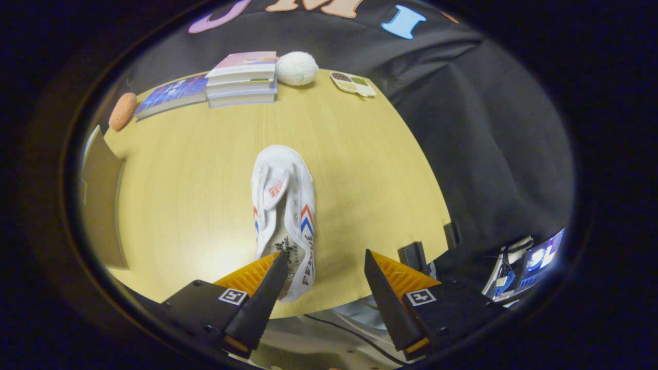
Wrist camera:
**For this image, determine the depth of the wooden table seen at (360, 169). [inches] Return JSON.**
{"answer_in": 13.3}

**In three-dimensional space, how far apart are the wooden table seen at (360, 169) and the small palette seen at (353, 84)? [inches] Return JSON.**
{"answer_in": 15.7}

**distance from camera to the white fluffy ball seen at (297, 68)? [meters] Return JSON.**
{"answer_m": 0.309}

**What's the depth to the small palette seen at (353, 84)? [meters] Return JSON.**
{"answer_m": 0.468}

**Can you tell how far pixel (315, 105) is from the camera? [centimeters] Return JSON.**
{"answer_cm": 39.0}

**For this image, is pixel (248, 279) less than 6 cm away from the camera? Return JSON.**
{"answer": false}

